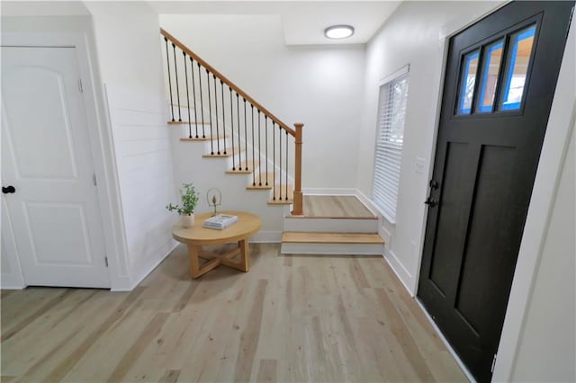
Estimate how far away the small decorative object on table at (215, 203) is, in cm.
333.8
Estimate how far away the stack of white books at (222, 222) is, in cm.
267.6
